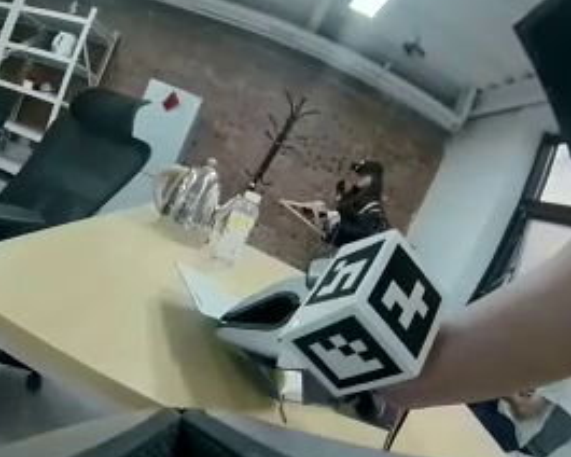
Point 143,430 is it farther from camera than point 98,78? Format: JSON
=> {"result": false}
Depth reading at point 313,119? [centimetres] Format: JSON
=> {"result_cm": 353.2}
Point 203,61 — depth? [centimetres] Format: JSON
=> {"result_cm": 329.6}
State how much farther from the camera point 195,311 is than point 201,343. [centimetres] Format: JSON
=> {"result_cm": 8.3}
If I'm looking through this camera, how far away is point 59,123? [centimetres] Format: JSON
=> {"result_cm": 95.1}
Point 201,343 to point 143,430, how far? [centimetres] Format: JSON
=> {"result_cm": 34.4}
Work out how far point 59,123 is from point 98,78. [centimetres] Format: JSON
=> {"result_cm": 278.4}
